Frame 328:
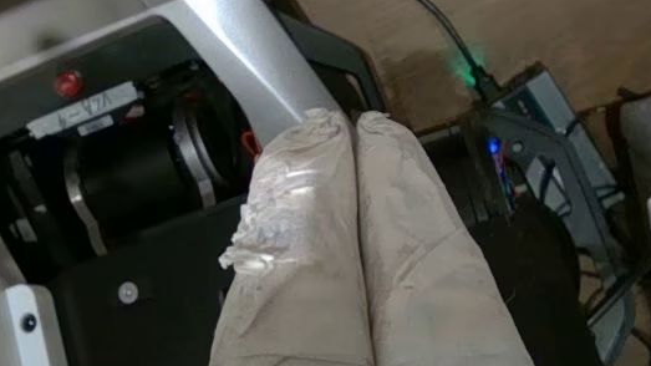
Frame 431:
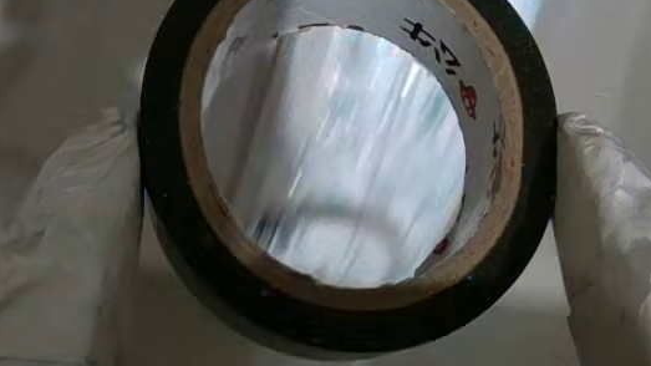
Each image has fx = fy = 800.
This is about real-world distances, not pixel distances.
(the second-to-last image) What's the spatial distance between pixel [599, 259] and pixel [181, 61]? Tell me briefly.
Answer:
About 63.9 centimeters apart.
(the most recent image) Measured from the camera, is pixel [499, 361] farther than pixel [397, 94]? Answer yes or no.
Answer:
Yes.
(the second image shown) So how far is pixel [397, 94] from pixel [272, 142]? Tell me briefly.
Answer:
Around 5.8 centimeters, point to point.
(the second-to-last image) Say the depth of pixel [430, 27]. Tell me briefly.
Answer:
Pixel [430, 27] sits about 105.7 centimeters away.
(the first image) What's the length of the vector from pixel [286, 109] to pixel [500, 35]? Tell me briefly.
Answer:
roughly 37.2 centimeters
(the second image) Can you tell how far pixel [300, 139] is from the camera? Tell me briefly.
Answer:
That's 34.8 centimeters.
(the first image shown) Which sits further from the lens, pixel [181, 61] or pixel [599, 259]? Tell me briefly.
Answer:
The farther one is pixel [599, 259].
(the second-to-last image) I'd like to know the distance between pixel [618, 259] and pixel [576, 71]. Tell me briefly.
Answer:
Estimated: 26.4 centimeters.
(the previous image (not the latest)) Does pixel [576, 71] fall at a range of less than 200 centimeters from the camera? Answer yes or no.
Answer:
Yes.
